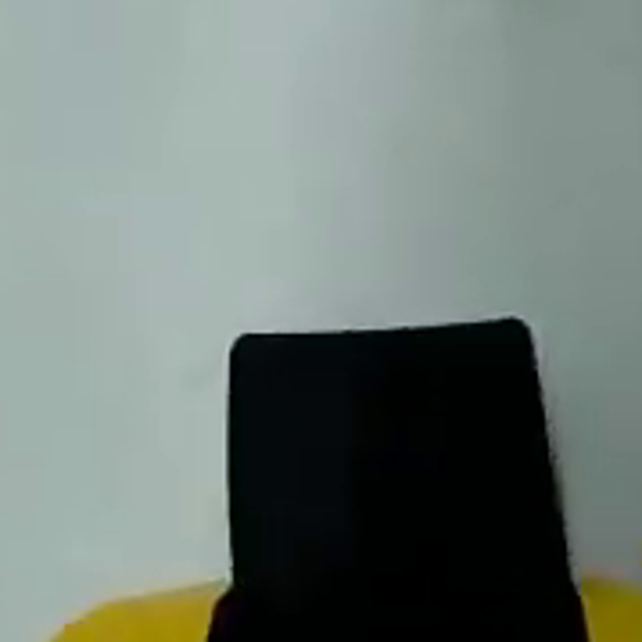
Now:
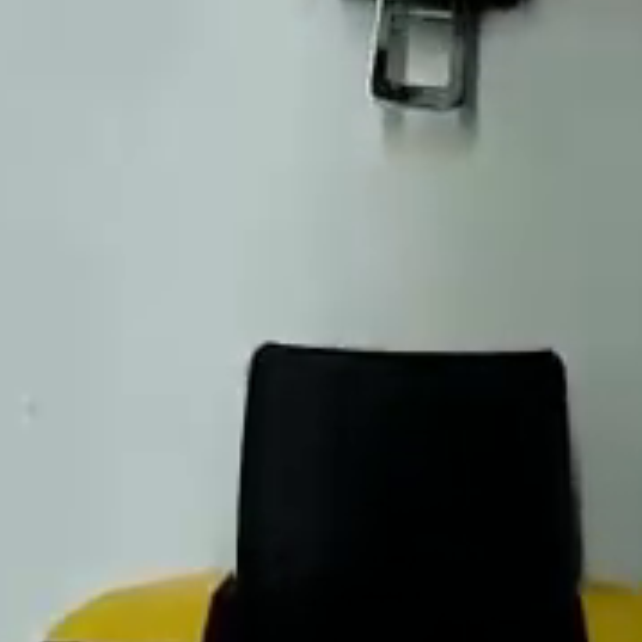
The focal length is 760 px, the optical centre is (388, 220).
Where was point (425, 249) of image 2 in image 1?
[432, 243]
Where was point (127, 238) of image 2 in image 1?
[143, 237]
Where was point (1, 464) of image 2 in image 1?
[18, 454]
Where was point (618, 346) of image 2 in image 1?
[622, 333]
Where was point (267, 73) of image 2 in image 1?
[278, 80]
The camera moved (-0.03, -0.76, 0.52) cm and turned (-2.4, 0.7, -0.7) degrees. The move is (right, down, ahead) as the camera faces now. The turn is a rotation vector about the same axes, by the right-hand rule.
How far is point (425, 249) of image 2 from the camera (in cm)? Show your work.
Match in image 1: (432, 243)
Lens distortion: small
Corrected for the turn = (432, 243) rotated by (2.4, -0.7, 0.7) degrees = (423, 212)
Parallax in y = 212 - 249 = -37 px
Pixels from centre = 212 - 220 = -8 px
Depth = (focal length × move down - pixels from centre × move ahead) / parallax = (760 × (-0.76) - (-8) × 0.52) / (-37) = (-577.6 - (-4.16)) / (-37) = -573.44 / (-37) = 15.5 cm
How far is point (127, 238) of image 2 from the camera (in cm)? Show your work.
Match in image 1: (143, 237)
Lens distortion: too large to triangulate
Estimated depth ≈ 15.9 cm
